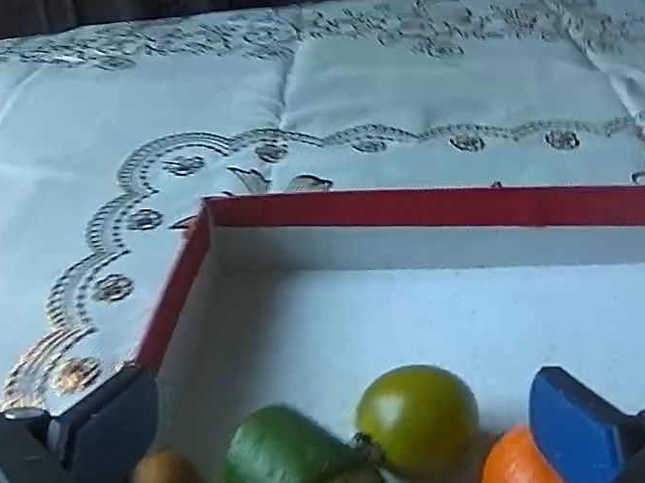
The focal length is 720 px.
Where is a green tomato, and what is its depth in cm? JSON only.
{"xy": [415, 419], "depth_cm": 19.5}
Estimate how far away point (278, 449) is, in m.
0.181
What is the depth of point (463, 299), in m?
0.271
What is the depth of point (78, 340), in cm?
26.8
